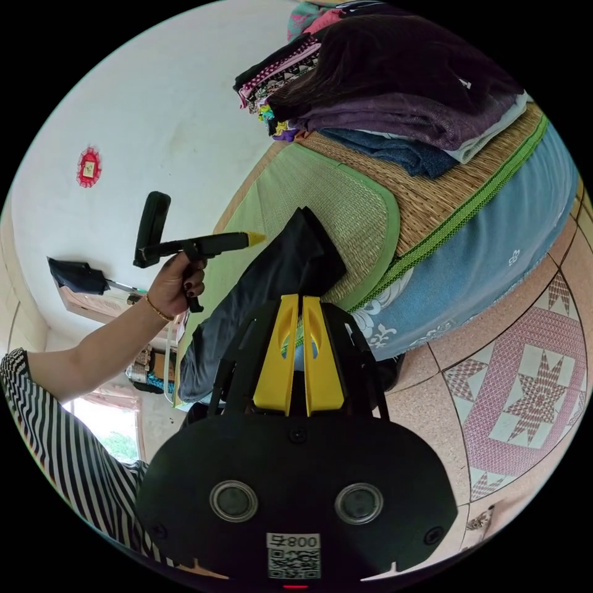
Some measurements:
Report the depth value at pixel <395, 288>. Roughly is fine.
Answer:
Approximately 24 centimeters
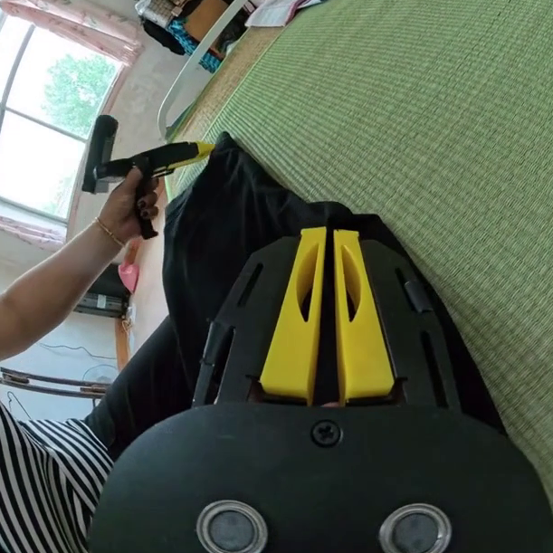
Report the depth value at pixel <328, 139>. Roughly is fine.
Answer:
Approximately 34 centimeters
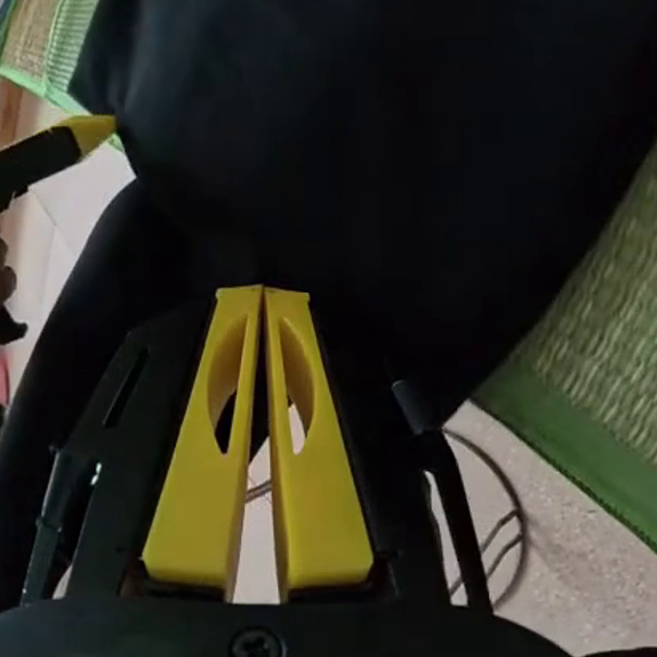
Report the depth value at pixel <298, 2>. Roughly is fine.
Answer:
Approximately 23 centimeters
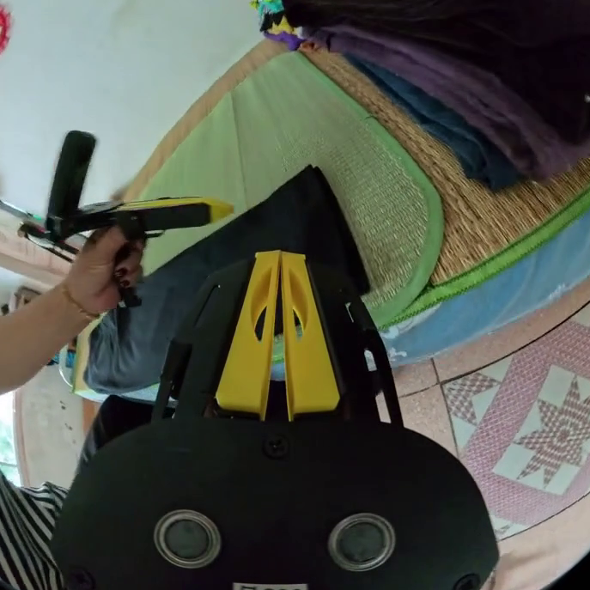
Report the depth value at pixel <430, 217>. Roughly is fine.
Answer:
Approximately 29 centimeters
